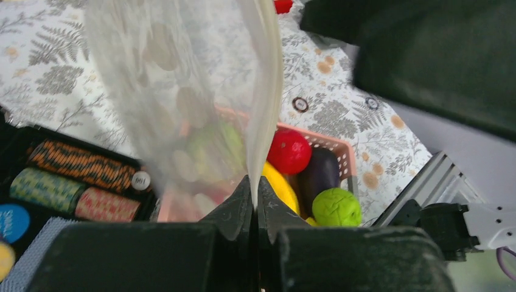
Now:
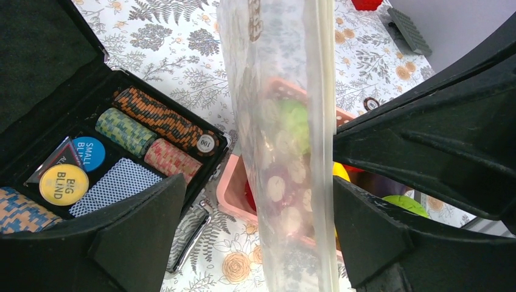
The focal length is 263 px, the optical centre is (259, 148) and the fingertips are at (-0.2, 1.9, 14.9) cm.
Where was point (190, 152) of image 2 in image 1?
[125, 194]
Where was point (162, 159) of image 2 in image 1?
[94, 209]
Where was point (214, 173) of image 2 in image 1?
[154, 209]
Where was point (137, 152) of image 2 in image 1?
[66, 209]
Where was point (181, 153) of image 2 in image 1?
[115, 198]
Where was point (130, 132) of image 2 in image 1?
[52, 190]
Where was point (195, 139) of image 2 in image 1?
[128, 180]
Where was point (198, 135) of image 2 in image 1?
[130, 175]
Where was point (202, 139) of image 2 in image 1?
[137, 177]
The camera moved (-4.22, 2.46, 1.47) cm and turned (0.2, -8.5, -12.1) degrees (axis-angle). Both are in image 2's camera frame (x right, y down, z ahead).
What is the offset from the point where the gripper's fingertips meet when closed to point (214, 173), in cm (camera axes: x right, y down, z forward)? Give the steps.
In image 1: (154, 209)
Lens distortion: small
With the camera's turn undone = (154, 209) rotated by (-0.2, 8.5, 12.1) degrees = (187, 189)
Parallax in x = 187 - 214 = -27 px
Pixels from centre = 187 - 259 = -72 px
Depth = (focal length * move right - pixels from centre * move ahead) / parallax = (263 * (-4.22) - (-72) * 1.47) / (-27) = (-1109.86 - (-105.84)) / (-27) = -1004.02 / (-27) = 37.2 cm
Right of the camera = (x - centre x) * depth / focal length = (214 - 259) * 37.2 / 263 = -6.4 cm
Down from the camera = (y - centre y) * depth / focal length = (173 - 148) * 37.2 / 263 = 3.5 cm
From the fingertips = (right, down, depth) - fingertips = (-6.4, 3.5, 37.2) - (-0.2, 1.9, 14.9) = (-6.2, 1.6, 22.3) cm
Between the fingers? no
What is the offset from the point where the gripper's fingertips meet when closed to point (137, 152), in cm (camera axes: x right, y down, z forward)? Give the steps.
In image 1: (66, 209)
Lens distortion: small, but there's too little parallax to triangulate reliably
Depth by eye ≈ 33.8 cm
Right of the camera = (x - centre x) * depth / focal length = (137 - 259) * 33.8 / 263 = -15.7 cm
Down from the camera = (y - centre y) * depth / focal length = (152 - 148) * 33.8 / 263 = 0.5 cm
From the fingertips = (right, down, depth) - fingertips = (-15.7, 0.5, 33.8) - (-0.2, 1.9, 14.9) = (-15.5, -1.4, 18.9) cm
Between the fingers? no
